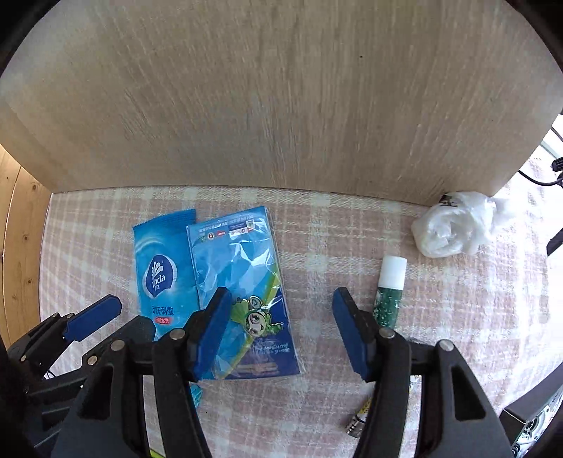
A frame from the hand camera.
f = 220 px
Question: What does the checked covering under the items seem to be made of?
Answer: Woven fabric

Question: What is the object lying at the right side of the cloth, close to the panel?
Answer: A crumpled white plastic bag

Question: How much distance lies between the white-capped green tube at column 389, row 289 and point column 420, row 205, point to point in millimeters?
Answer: 62 millimeters

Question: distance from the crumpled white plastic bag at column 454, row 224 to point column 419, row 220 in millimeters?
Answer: 25 millimeters

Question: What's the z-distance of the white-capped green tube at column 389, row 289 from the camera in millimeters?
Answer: 108 millimeters

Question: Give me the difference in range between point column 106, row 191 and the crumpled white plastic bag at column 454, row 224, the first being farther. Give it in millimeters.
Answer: 68 millimeters

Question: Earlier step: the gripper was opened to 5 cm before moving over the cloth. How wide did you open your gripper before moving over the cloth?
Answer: I opened it to 5 cm.

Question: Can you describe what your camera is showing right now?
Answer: My black gripper is over a pale checked cloth with two blue packets, a green tube with a white cap and a crumpled white plastic bag, in front of a plain beige panel.

